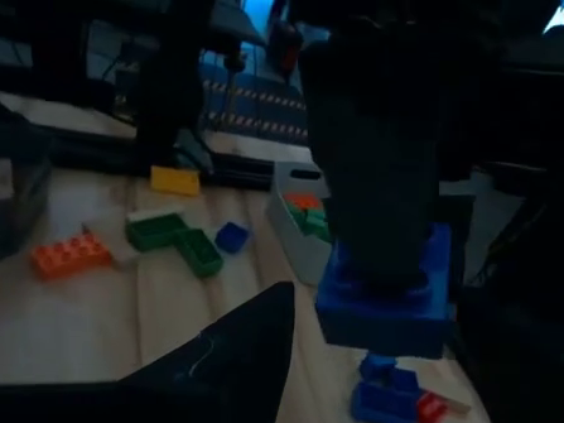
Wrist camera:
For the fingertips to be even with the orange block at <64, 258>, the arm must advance 0.28 m.
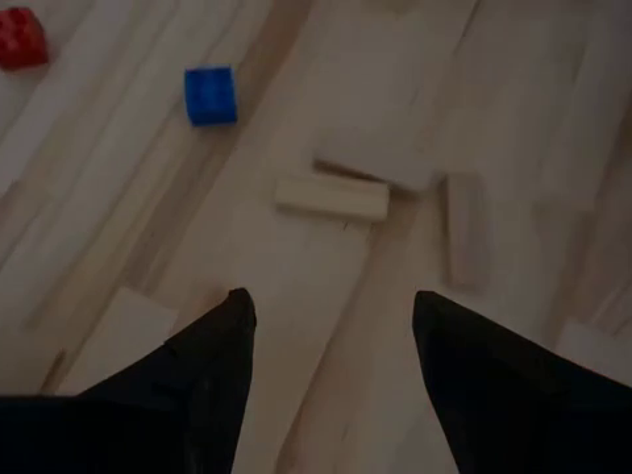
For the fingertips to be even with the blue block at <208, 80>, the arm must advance 0.20 m.
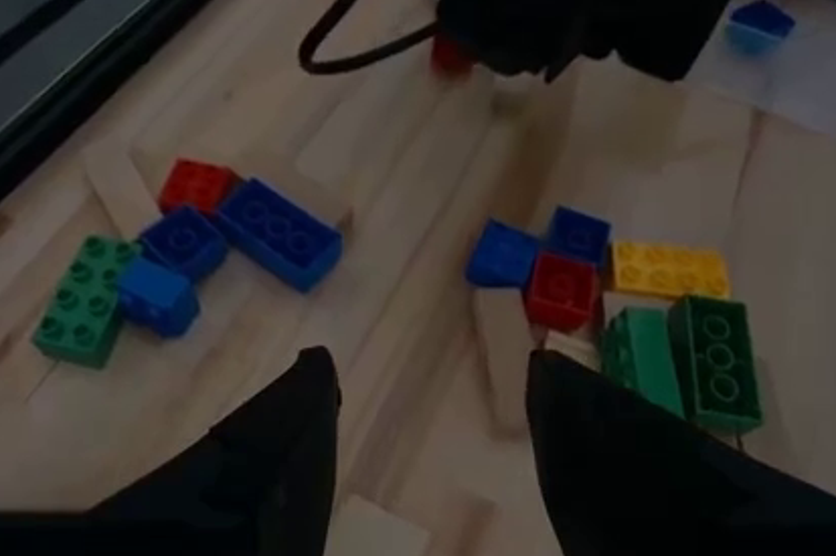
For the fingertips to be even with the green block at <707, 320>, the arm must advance 0.20 m.
